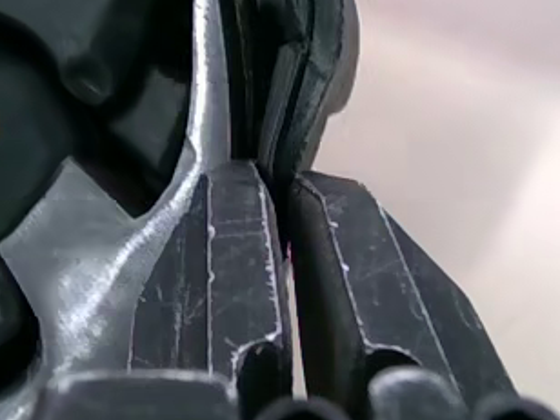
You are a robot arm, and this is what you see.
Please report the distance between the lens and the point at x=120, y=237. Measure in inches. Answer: Looks like 3.7 inches.
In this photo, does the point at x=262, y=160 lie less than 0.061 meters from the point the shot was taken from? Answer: No.
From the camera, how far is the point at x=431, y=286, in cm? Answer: 6.5 centimeters, roughly.
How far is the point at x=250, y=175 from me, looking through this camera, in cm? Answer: Around 8.3 centimeters.
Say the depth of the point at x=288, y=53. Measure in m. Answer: About 0.090 meters.
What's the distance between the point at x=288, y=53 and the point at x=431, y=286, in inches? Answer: Close to 1.5 inches.
